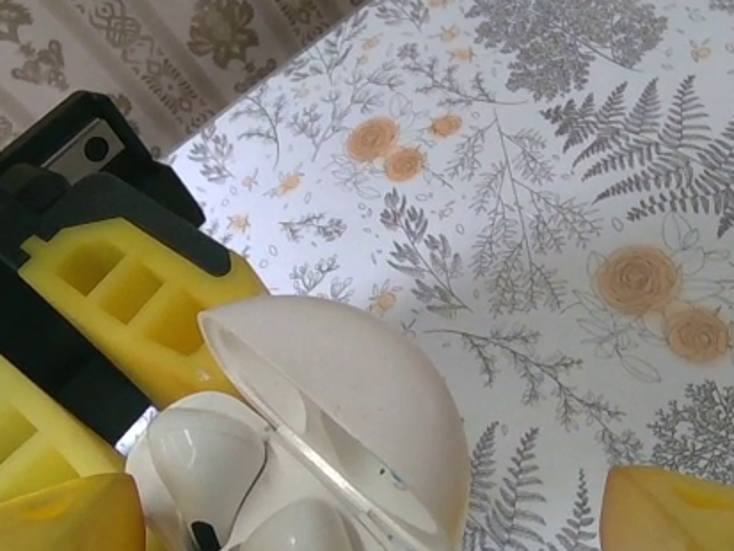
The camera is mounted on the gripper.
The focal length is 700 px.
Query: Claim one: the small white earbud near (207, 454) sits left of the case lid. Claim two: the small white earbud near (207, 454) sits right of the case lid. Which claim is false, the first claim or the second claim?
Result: the second claim
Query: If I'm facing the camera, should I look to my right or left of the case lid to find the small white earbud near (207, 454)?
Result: right
